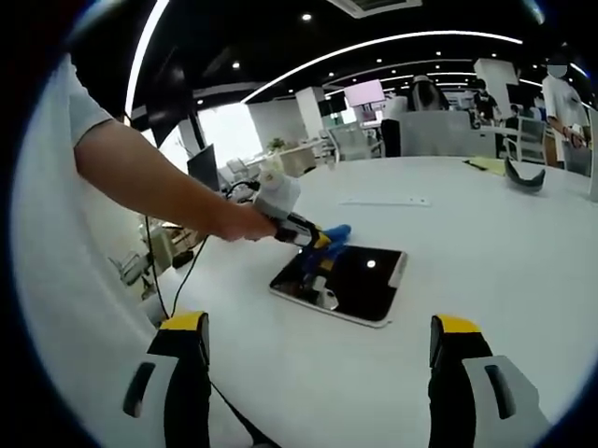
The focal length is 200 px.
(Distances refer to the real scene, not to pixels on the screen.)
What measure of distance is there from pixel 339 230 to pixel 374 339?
0.249 metres

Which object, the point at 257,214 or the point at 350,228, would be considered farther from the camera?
the point at 350,228

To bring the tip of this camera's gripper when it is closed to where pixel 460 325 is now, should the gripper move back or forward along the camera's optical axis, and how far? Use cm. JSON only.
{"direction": "back", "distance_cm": 5.5}

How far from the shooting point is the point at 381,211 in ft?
1.661

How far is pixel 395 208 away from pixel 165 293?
70.7cm

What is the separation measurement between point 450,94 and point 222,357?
286.17 inches

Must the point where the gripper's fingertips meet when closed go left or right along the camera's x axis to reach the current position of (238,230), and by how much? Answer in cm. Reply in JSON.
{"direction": "left", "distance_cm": 12.7}

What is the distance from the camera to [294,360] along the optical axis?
0.217 meters

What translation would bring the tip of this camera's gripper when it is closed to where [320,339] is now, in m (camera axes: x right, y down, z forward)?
(0.001, 0.099, 0.113)

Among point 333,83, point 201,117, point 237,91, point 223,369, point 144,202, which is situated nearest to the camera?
point 144,202

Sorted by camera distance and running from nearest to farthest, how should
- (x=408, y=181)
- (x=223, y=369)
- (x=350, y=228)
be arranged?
(x=223, y=369) < (x=350, y=228) < (x=408, y=181)

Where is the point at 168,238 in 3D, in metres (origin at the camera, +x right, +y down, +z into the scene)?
(-1.605, 0.122, 1.774)

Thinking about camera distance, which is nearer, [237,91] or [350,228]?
[350,228]

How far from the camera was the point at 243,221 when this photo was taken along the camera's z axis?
298 millimetres

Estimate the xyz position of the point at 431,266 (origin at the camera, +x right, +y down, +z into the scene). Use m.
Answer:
(0.203, 0.066, 0.287)

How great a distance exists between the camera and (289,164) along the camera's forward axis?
4.049 metres

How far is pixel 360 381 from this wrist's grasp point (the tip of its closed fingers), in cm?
13.6

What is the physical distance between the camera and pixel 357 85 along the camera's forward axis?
7.640 feet

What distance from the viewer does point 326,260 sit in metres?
0.384

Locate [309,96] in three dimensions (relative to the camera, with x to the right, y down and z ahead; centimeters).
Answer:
(-6.9, -383.6, 483.6)

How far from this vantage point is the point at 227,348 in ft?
0.828

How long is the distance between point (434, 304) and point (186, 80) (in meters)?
0.996

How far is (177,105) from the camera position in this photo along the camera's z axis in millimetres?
570

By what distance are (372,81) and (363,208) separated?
2.728 m

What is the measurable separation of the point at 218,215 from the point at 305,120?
6010 millimetres

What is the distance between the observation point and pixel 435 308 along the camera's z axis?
218 millimetres

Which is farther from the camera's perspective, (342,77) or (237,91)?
(342,77)
